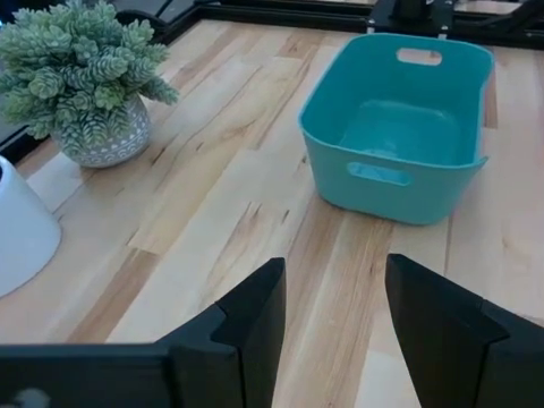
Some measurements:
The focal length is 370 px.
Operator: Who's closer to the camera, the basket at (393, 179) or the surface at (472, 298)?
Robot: The surface at (472, 298).
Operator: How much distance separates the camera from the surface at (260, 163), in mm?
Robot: 384mm.
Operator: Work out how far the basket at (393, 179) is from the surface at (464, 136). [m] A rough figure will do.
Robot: 0.13m.
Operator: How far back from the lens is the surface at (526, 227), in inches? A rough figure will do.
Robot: 12in.
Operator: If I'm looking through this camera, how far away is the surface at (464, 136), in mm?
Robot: 349mm.
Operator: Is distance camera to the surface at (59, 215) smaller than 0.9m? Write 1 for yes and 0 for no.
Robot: 1
